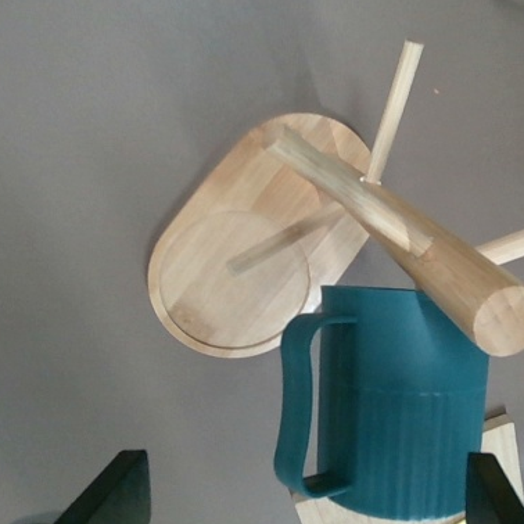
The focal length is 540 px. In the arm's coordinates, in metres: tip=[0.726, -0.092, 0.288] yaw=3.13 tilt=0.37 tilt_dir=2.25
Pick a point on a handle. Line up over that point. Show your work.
Handle: pixel (298, 413)
Spot straight below the gripper: (279, 381)
Gap right in the image ~ 0.006 m
Gap up in the image ~ -0.012 m
Image right, in the arm's axes = (cos(yaw), sin(yaw)) = (cos(3.13), sin(3.13)) = (-1.000, 0.012)
Image up, in the arm's axes = (-sin(yaw), cos(yaw)) = (-0.012, -1.000)
Move = gap right * image right + gap up * image up = 0.006 * (-1.000, 0.012) + (-0.012) * (-0.012, -1.000) = (-0.006, 0.012) m
New position = tip + move = (0.726, -0.092) + (-0.006, 0.012) = (0.720, -0.080) m
Length of the move = sqrt((-0.006)**2 + 0.012**2) = 0.013 m
Already lined up (within 0.02 m)? 0.013 < 0.02, so yes
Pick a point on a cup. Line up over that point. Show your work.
Cup: pixel (401, 408)
Spot straight below the gripper: (279, 381)
Gap right in the image ~ 0.046 m
Gap up in the image ~ -0.009 m
Image right, in the arm's axes = (cos(yaw), sin(yaw)) = (cos(3.13), sin(3.13)) = (-1.000, 0.012)
Image up, in the arm's axes = (-sin(yaw), cos(yaw)) = (-0.012, -1.000)
Move = gap right * image right + gap up * image up = 0.046 * (-1.000, 0.012) + (-0.009) * (-0.012, -1.000) = (-0.046, 0.010) m
New position = tip + move = (0.726, -0.092) + (-0.046, 0.010) = (0.680, -0.082) m
Length of the move = sqrt((-0.046)**2 + 0.010**2) = 0.047 m
Already lined up (within 0.02 m)? 0.047 >= 0.02, so no
